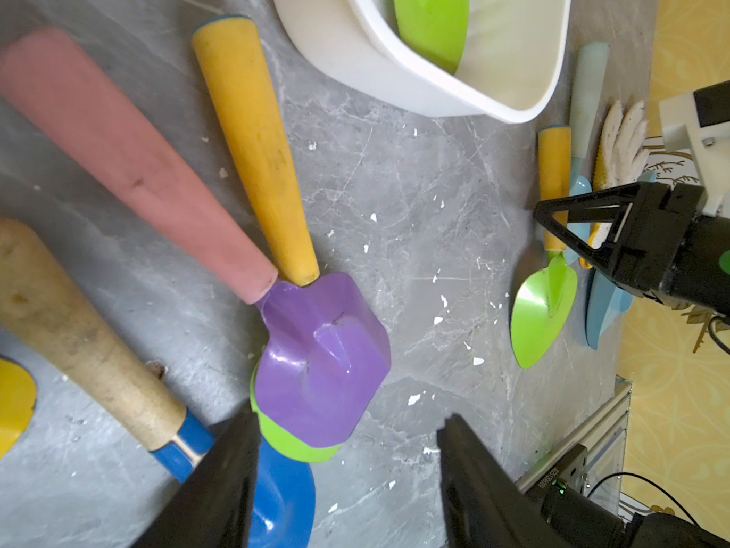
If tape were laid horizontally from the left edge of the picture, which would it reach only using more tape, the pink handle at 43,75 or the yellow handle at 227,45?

The yellow handle.

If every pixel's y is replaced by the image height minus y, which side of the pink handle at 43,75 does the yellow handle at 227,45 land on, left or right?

Right.

